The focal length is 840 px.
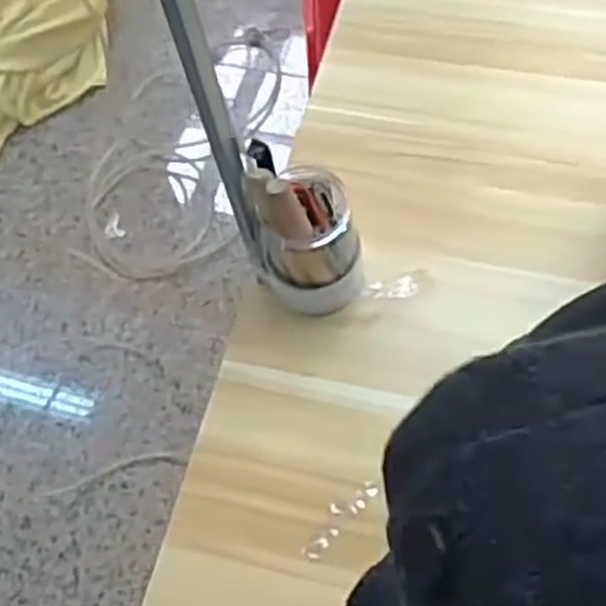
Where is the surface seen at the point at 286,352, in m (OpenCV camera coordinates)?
(-0.014, 0.042, 0.719)

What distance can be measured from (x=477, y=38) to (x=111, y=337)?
0.918m

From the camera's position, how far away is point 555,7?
0.863 metres

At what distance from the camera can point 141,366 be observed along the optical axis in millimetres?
1511

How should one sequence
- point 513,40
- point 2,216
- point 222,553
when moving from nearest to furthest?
point 222,553 → point 513,40 → point 2,216

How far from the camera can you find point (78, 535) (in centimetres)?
138.6

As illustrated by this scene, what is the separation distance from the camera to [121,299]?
1564mm

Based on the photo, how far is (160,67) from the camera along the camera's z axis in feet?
5.745

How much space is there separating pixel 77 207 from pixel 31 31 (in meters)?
0.391

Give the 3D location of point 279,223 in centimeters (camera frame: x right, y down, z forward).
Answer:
(-1.7, -5.9, 62.3)

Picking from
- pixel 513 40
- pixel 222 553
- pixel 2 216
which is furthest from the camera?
pixel 2 216

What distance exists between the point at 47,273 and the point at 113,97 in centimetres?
39.4

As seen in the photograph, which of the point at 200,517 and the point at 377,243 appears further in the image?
the point at 377,243

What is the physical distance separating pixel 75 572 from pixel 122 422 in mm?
250

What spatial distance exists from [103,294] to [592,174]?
1047 millimetres

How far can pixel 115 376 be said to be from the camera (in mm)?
1503

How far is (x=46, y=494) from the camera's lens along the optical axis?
4.636 feet

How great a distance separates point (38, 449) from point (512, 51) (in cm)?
102.9

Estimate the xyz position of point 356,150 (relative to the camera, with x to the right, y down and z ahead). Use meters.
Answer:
(0.049, -0.141, 0.769)

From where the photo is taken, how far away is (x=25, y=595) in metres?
1.354

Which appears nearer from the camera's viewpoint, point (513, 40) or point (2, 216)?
point (513, 40)

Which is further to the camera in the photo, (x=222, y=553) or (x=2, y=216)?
(x=2, y=216)

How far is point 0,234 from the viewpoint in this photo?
1.667 meters
